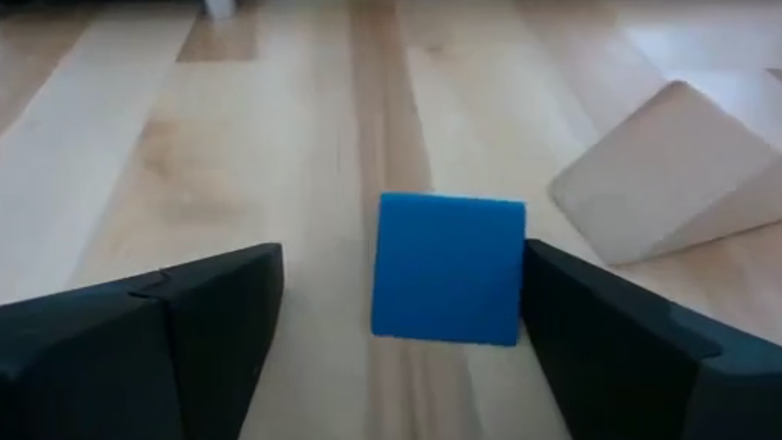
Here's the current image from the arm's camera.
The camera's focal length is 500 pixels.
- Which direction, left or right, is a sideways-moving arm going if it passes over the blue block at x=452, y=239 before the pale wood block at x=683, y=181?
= right
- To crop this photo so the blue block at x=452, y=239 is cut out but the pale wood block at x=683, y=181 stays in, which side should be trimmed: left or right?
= left
